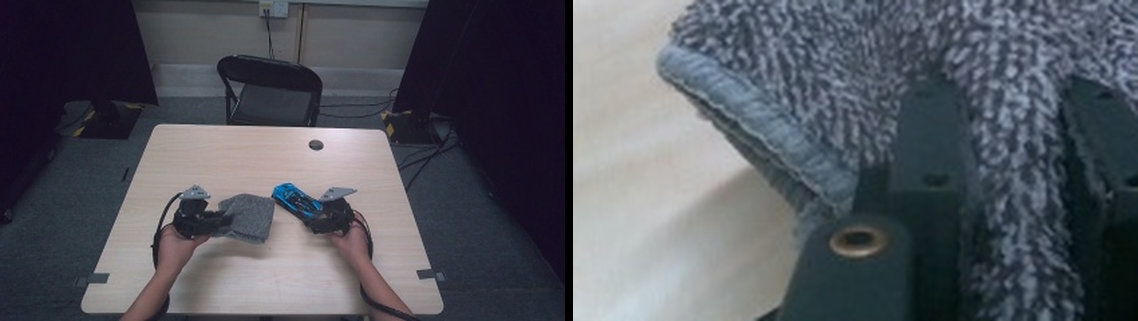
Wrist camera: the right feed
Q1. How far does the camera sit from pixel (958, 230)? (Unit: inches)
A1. About 2.9 inches

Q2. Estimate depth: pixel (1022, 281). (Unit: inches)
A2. About 3.2 inches

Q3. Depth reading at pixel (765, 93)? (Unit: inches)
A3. About 4.5 inches

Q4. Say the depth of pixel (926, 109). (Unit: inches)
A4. About 3.6 inches

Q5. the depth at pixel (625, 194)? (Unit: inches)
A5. About 7.0 inches

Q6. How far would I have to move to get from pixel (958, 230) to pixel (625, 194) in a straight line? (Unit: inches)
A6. About 4.8 inches

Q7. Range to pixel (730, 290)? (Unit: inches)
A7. About 6.7 inches

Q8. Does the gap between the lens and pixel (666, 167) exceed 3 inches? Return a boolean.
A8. True

